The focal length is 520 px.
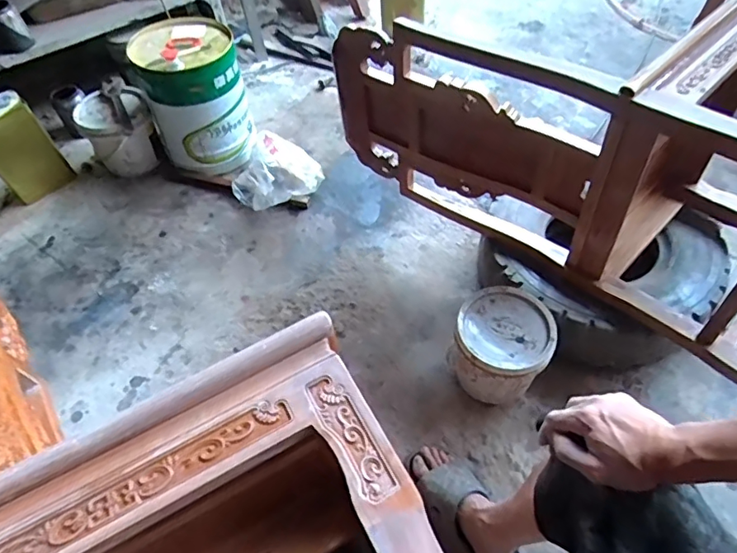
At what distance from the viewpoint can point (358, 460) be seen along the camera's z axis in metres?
0.411

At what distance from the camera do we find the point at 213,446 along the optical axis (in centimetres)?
42.9

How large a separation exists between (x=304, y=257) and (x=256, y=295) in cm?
15.6

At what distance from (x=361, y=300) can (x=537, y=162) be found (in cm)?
51.5

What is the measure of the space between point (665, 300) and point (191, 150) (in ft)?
3.960

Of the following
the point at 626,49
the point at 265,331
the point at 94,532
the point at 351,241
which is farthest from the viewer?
the point at 626,49

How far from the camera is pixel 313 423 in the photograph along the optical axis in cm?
43.2

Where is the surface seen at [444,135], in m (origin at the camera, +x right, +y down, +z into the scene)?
(0.152, -0.281, 1.029)

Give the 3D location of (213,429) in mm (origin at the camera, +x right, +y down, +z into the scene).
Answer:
(-130, 129, 437)

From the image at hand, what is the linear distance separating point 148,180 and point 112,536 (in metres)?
1.223

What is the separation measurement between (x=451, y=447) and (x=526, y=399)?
18.3cm

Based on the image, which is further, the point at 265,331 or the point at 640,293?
the point at 265,331

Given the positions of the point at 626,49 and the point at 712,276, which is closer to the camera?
the point at 712,276

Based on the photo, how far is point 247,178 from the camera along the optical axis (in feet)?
4.722

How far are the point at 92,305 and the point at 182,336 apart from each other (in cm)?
25.1

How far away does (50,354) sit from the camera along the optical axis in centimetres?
116.8

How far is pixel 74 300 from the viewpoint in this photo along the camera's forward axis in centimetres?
125.6

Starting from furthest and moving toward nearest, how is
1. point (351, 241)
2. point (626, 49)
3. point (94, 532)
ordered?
point (626, 49) > point (351, 241) > point (94, 532)

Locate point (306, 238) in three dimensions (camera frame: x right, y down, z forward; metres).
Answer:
(-0.161, -0.098, 1.349)

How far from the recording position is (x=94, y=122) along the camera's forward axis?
4.494 ft

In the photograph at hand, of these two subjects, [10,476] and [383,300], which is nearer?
[10,476]

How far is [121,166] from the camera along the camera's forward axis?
1440mm

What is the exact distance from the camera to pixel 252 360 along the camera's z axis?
0.465 m
